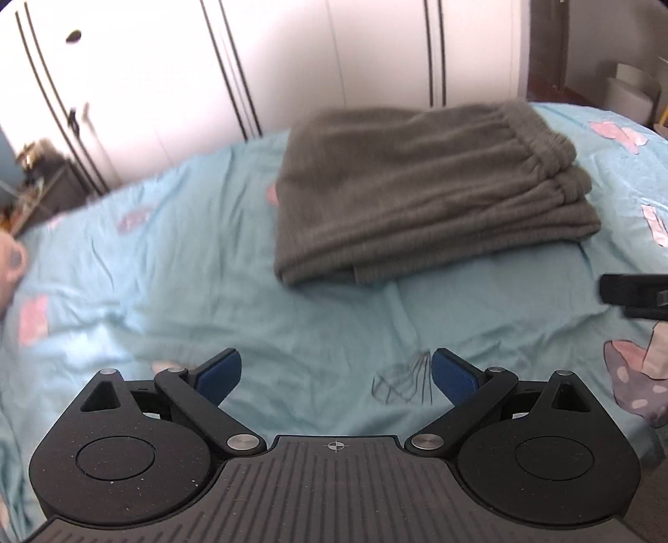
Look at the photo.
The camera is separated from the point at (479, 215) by 243 mm.
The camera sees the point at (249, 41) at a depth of 912 mm.
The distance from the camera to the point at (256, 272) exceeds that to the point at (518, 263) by 42 mm.
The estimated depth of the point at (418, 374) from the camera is 214 mm.
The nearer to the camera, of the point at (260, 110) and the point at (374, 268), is the point at (374, 268).
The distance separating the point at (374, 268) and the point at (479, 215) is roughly 102 mm.
